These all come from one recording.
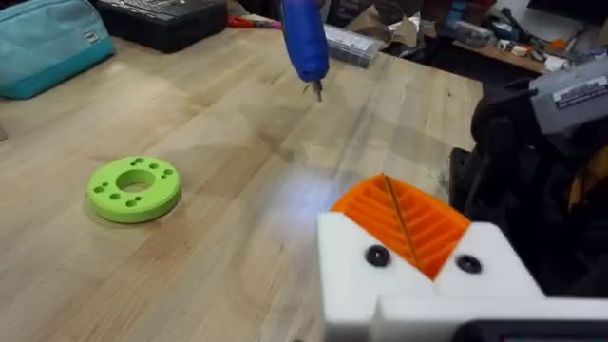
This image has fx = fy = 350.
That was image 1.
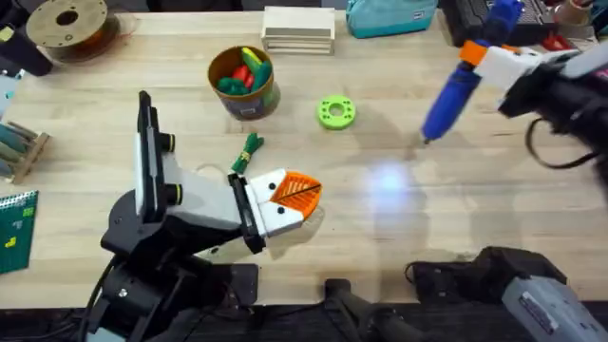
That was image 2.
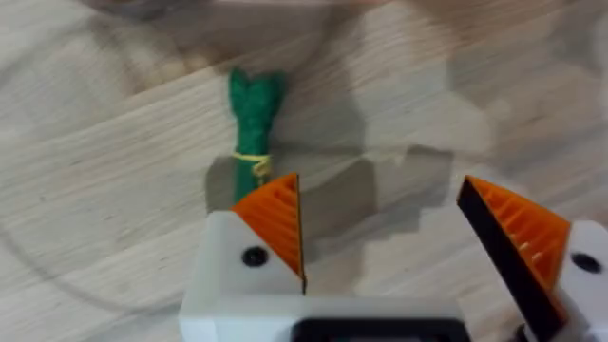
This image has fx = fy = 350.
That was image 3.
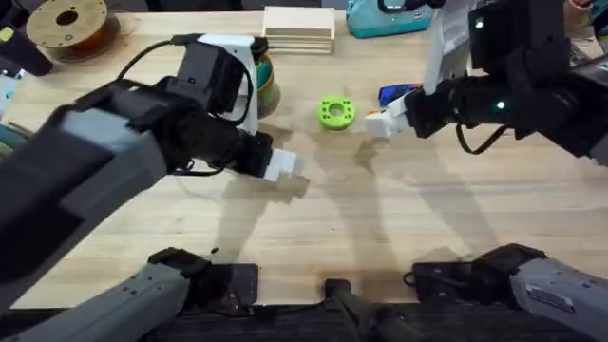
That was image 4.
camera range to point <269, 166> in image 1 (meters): 0.453
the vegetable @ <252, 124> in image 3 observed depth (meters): 0.206
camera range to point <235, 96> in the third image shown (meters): 0.208
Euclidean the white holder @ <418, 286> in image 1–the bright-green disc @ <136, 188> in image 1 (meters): 0.349
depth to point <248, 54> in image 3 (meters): 0.218
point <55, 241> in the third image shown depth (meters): 0.224
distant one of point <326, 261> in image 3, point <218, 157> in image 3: point <326, 261> in image 3
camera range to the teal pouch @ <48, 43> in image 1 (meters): 0.497
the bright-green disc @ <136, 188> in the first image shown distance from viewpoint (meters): 0.377
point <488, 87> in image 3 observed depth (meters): 0.258
